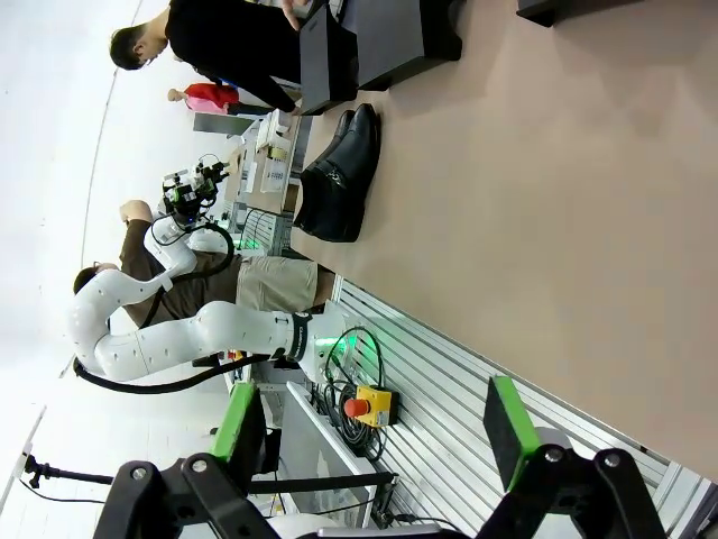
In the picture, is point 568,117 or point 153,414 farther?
point 153,414

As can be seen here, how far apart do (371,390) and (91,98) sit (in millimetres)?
5193

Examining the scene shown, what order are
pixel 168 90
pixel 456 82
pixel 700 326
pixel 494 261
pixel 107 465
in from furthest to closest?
pixel 168 90, pixel 107 465, pixel 456 82, pixel 494 261, pixel 700 326

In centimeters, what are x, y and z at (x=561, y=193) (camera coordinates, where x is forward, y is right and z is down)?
(35.7, 19.7, -8.2)

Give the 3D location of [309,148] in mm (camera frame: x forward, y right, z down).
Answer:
(1131, -148, -375)

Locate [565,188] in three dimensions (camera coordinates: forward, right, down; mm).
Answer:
(352, 200, -87)

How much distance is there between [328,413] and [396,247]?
0.640 metres

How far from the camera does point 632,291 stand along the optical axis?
279 mm

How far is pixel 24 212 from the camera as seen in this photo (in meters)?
3.612

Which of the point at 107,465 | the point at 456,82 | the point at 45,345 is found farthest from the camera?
the point at 45,345

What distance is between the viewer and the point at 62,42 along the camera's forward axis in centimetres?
346.1

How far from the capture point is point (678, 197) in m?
0.243

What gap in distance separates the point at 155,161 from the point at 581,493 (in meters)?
5.461

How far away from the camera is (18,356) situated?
3604 millimetres

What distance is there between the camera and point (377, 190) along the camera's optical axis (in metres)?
0.714

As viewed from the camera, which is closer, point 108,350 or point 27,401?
point 108,350

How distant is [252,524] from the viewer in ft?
0.242

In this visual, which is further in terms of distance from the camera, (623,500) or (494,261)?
(494,261)

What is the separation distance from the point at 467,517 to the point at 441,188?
21.03 inches

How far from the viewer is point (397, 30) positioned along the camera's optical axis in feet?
1.769

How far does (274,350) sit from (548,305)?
76.1 centimetres

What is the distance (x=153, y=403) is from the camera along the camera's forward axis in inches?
128.96

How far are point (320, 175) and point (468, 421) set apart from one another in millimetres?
504
